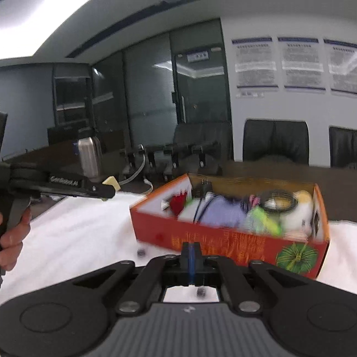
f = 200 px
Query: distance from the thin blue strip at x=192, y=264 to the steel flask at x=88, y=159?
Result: 1.032 m
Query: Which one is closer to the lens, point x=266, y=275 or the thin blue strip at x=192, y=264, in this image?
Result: point x=266, y=275
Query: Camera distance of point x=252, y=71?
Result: 2.482 m
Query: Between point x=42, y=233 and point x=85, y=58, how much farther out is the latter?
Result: 3.017 m
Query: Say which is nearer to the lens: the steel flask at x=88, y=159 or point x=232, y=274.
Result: point x=232, y=274
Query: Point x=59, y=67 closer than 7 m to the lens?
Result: yep
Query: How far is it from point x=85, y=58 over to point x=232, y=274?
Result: 4.713 m
